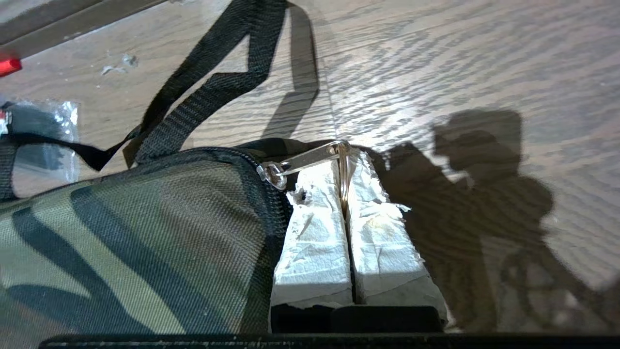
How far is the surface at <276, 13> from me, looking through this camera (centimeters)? 28.5 centimeters.
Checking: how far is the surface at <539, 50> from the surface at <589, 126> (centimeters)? 6.6 centimeters.
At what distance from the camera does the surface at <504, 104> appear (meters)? 0.237 meters.
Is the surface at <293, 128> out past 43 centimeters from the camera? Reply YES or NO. NO.
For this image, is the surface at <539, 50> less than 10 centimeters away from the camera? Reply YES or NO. NO.
